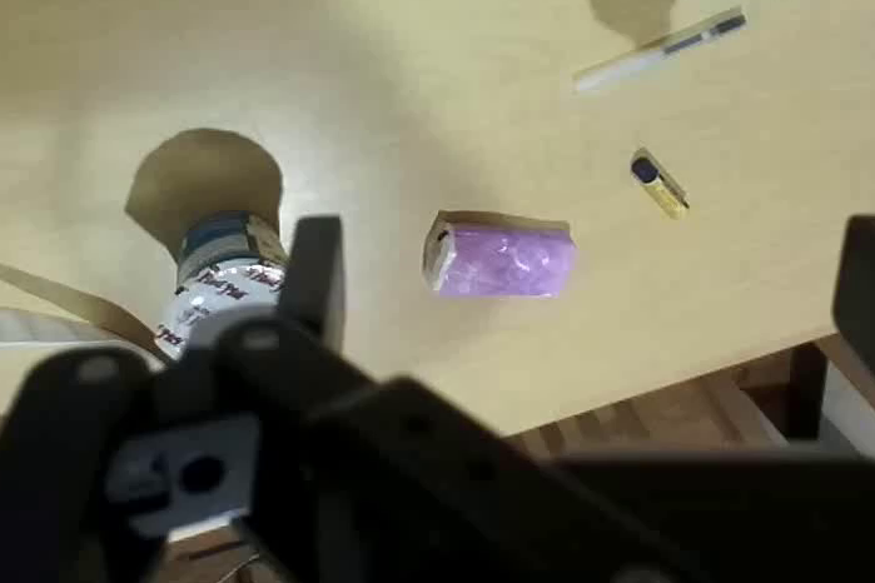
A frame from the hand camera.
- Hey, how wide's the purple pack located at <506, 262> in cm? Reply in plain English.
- About 6.5 cm, judging by the image.
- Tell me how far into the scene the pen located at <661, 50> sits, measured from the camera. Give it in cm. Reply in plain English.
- 68.3 cm from the camera.
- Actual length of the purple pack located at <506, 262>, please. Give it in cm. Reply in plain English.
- Roughly 12.1 cm.
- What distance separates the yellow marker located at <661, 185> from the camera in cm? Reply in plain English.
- I'd say 73.7 cm.
